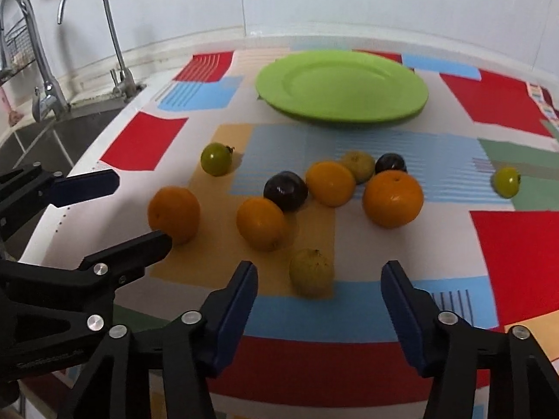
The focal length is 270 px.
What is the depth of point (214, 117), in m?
0.29
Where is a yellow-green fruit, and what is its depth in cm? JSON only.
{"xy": [311, 272], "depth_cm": 14.4}
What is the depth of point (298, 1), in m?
0.36
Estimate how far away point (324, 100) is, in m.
0.30
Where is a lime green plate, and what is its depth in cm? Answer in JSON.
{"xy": [357, 87], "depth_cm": 32.6}
